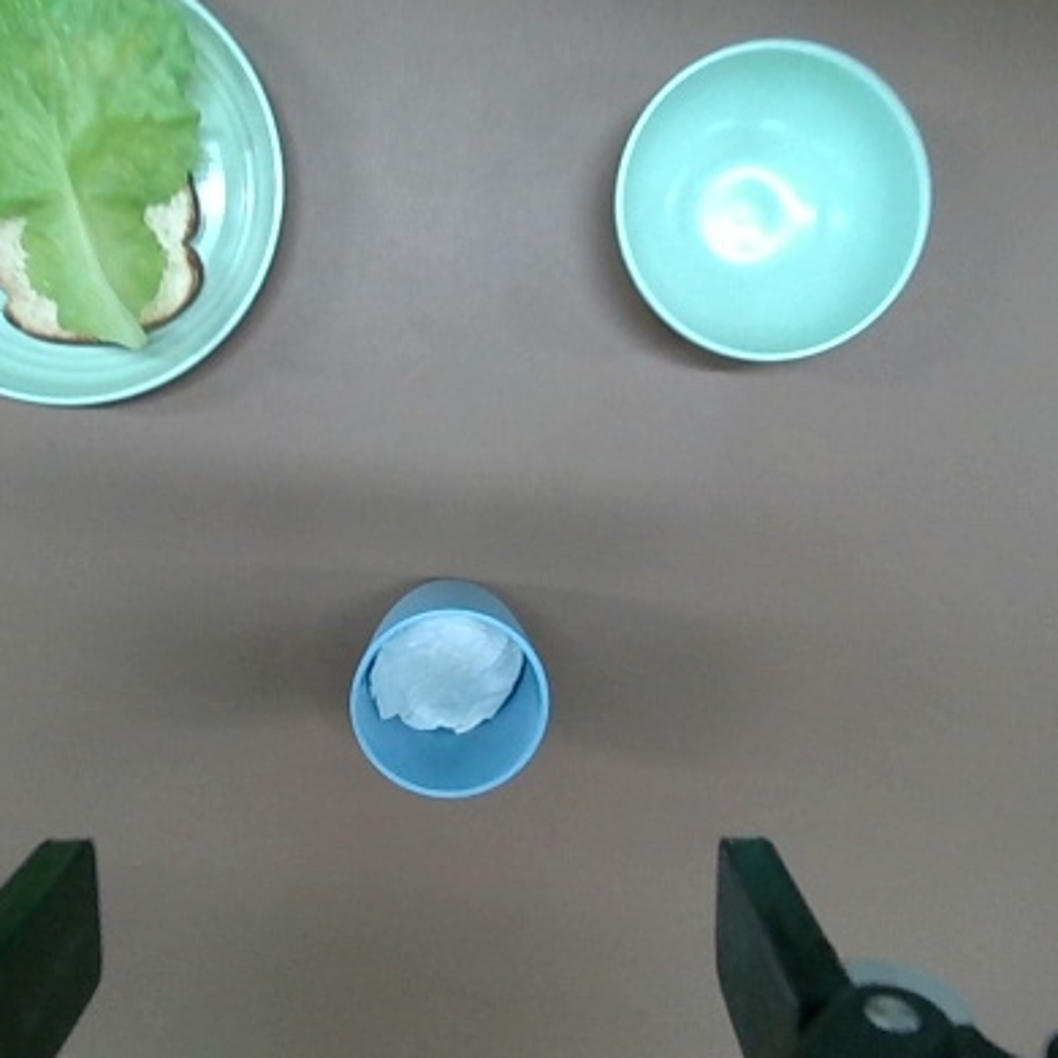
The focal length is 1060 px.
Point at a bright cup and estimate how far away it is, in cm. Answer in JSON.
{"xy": [435, 763], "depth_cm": 45.6}
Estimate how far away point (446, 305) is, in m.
0.502
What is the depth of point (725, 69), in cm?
44.8
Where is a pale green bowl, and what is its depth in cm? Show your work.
Pixel: (774, 193)
Edges: (773, 42), (773, 359)
Size in pixels = 359 - 42 = 317 px
Real size ≈ 13.5 cm
Distance = focal length · real size / size in pixels = 1060 · 13.5 / 317 = 45.1 cm
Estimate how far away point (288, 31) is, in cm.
48.4
